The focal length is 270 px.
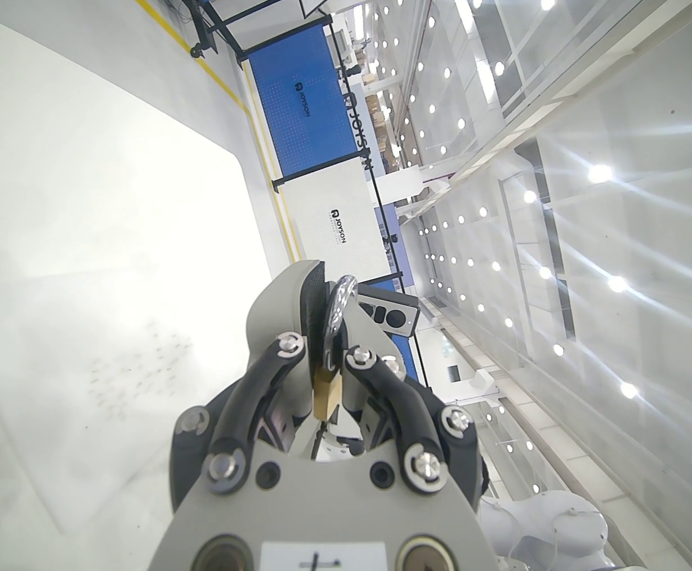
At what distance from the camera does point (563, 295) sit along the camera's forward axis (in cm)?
538.2

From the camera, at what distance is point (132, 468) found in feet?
0.779

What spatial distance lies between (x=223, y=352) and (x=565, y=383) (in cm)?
762.0

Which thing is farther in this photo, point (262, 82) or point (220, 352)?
point (262, 82)

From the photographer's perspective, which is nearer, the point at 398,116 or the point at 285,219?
the point at 285,219

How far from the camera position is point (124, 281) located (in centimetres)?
27.7

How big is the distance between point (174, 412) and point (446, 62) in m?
8.264

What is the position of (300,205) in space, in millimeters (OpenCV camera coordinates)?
(-528, -935, 3144)

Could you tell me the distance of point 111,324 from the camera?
0.252 meters

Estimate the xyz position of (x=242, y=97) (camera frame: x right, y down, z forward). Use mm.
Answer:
(-1085, -1983, 2734)

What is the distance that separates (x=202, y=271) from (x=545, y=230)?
6.533m

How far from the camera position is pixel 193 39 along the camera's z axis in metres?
1.918

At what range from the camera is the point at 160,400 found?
289mm

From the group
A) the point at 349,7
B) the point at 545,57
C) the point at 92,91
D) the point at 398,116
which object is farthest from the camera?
the point at 398,116

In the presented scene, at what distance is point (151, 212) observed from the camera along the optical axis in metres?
0.336

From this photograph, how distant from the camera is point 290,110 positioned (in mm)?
2934

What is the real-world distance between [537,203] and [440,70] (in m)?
3.962
